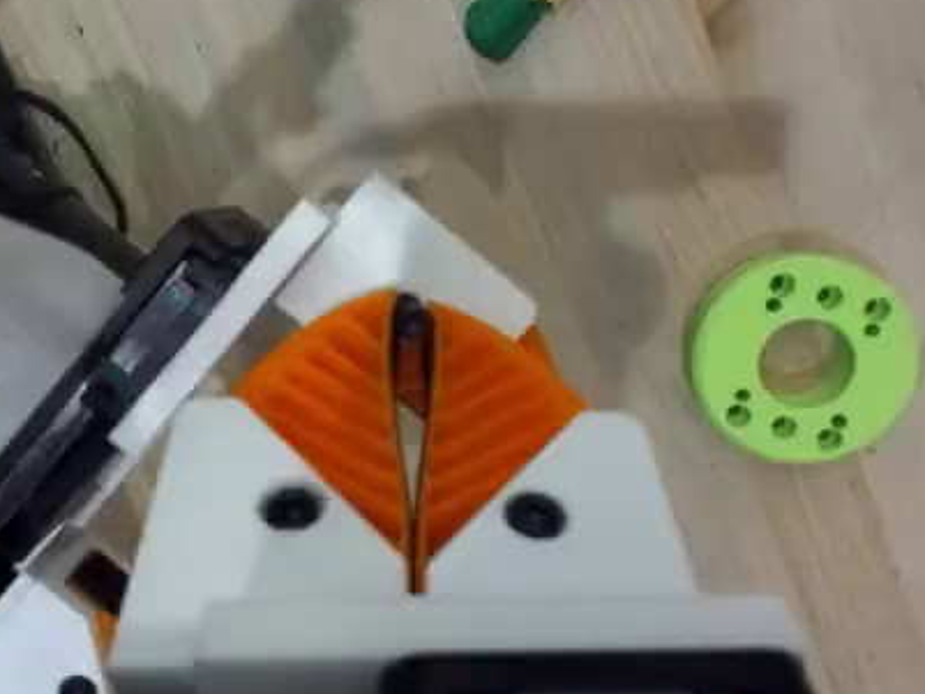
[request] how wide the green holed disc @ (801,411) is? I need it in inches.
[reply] 3.5 in
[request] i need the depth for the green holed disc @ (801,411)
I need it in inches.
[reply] 13.7 in
